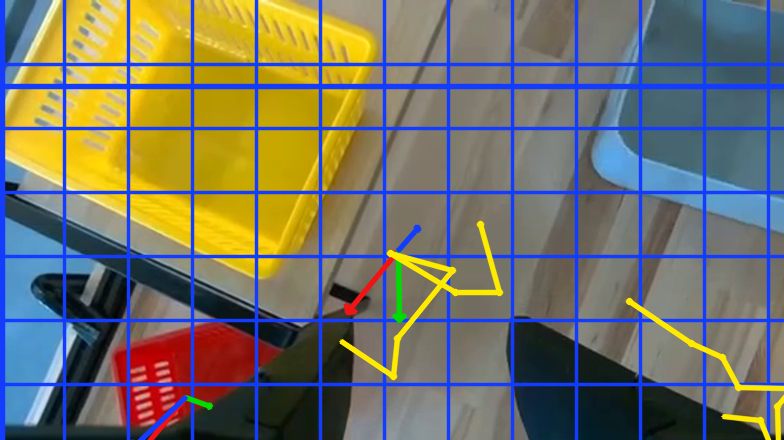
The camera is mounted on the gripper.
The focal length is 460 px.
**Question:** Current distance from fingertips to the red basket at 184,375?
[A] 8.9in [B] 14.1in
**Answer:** [B] 14.1in

